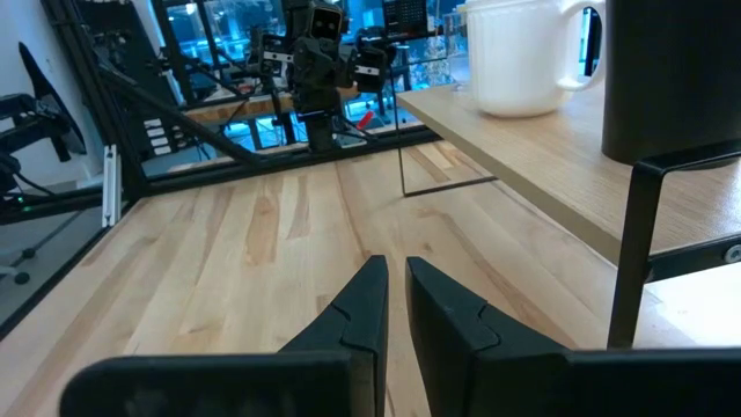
### What planar move lines the claw up with the black cup @ (673, 103), no forward motion?
right by 0.132 m, up by 0.040 m

### Find the depth of the black cup @ (673, 103).
0.176 m

### How far are the tips of the gripper jaws from the white mug @ (523, 30)?
0.228 m

